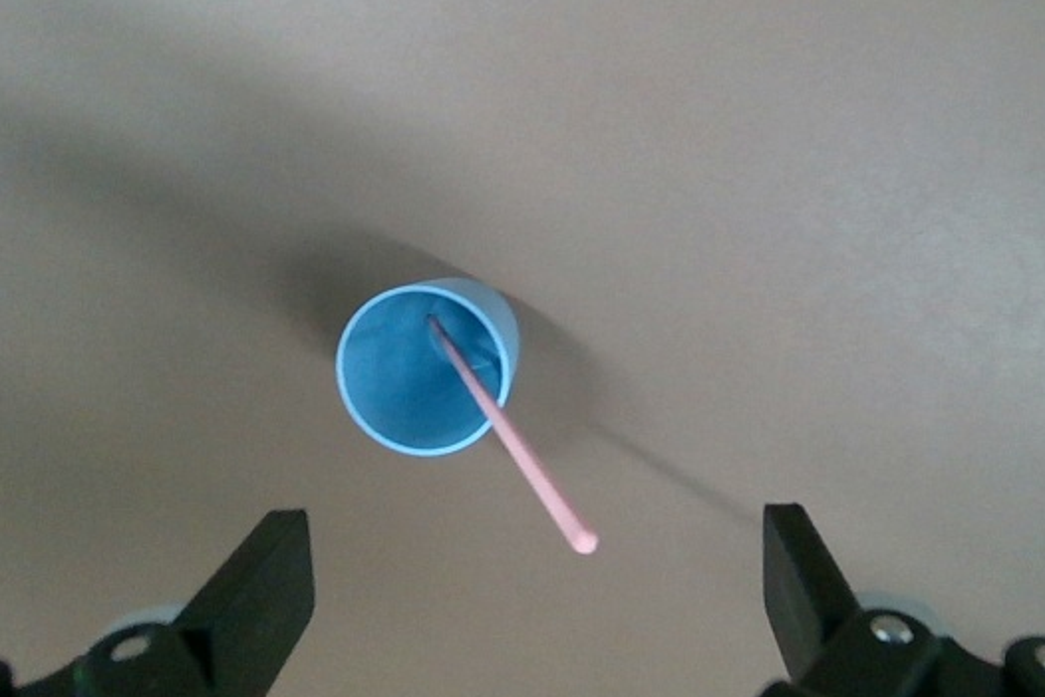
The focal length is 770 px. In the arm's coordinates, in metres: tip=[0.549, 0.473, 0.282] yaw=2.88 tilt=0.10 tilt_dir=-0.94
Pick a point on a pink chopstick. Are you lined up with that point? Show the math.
Pink chopstick: at (581, 537)
Going straight down, the gripper lands at: (608, 315)
Gap right in the picture: about -0.001 m
Gap up in the picture: about -0.047 m
Picture right, in the arm's axes = (cos(yaw), sin(yaw)) = (cos(2.88), sin(2.88)) = (-0.966, 0.259)
Picture up, in the arm's axes = (-sin(yaw), cos(yaw)) = (-0.259, -0.966)
Move = gap right * picture right + gap up * picture up = -0.001 * (-0.966, 0.259) + (-0.047) * (-0.259, -0.966) = (0.013, 0.045) m
Target = tip + move = (0.549, 0.473) + (0.013, 0.045) = (0.562, 0.518) m
Length of the move = sqrt(0.013^2 + 0.045^2) = 0.047 m
Lined up (within 0.02 m)? 0.047 >= 0.02, so no
